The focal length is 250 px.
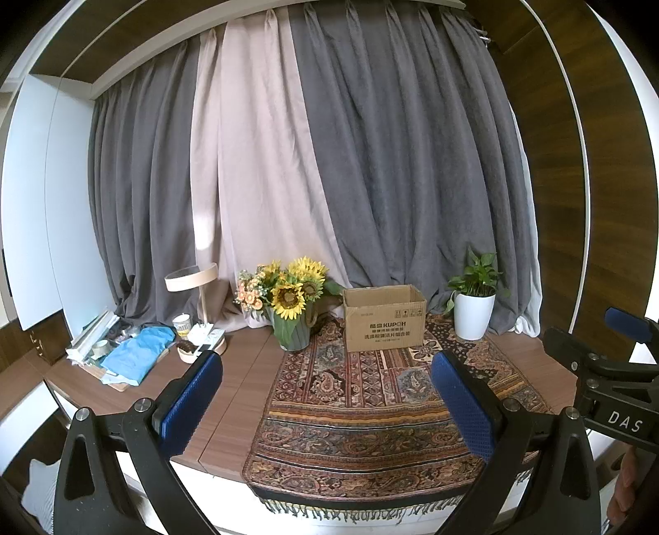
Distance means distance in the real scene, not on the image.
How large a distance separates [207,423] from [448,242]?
0.887m

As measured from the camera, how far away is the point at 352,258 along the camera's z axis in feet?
2.920

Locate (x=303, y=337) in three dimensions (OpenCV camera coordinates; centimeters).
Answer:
(-7.0, 17.9, 76.1)

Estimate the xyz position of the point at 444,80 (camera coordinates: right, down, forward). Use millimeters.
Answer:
(373, -630, 546)

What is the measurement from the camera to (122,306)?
95.7cm

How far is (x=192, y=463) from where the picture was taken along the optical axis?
36.1 cm

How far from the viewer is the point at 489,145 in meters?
0.563

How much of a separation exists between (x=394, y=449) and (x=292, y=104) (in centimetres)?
98.7

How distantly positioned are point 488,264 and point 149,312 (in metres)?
1.347

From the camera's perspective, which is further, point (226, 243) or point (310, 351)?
point (226, 243)

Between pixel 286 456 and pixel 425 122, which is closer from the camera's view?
pixel 286 456

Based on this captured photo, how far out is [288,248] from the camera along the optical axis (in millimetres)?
829

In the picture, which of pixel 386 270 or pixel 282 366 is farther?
pixel 386 270

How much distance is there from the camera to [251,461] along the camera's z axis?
1.229ft

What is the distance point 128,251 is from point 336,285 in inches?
35.97

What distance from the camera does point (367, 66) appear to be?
57.5 cm

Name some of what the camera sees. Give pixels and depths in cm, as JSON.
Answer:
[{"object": "desk", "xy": [242, 395], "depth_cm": 56.8}, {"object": "sunflower vase", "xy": [290, 329], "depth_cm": 63.2}, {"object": "lamp", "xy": [194, 283], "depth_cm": 64.4}]

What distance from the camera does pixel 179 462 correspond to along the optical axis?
14.54 inches
